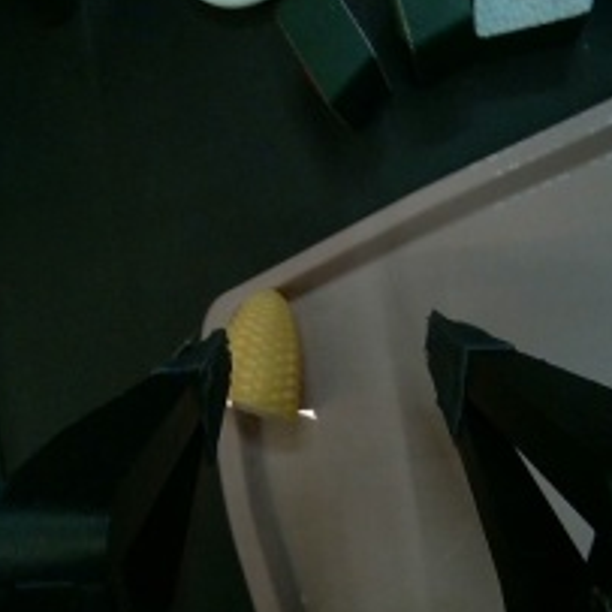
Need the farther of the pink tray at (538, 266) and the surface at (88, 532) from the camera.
That would be the pink tray at (538, 266).
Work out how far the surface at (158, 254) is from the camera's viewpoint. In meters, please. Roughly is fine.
Approximately 0.24 meters.
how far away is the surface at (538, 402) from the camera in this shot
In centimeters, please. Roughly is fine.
9 centimeters, roughly.
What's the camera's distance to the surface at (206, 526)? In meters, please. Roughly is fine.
It's roughly 0.23 meters from the lens.
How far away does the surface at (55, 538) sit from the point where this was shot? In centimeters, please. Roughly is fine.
The surface at (55, 538) sits about 7 centimeters away.
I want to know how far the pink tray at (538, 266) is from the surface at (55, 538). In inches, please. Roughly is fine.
approx 7 inches
